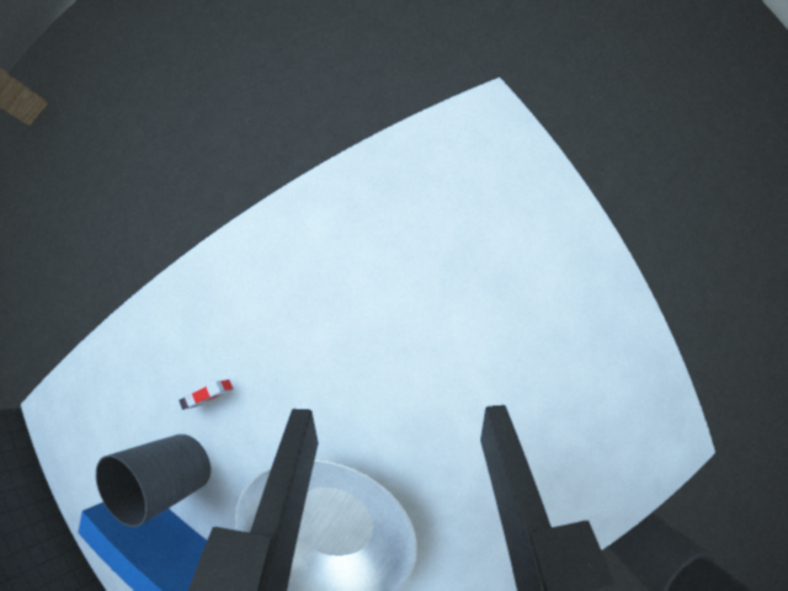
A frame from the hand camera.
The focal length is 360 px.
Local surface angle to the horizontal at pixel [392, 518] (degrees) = 43
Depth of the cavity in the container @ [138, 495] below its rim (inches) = 4
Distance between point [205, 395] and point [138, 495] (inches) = 5
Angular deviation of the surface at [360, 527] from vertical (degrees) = 90
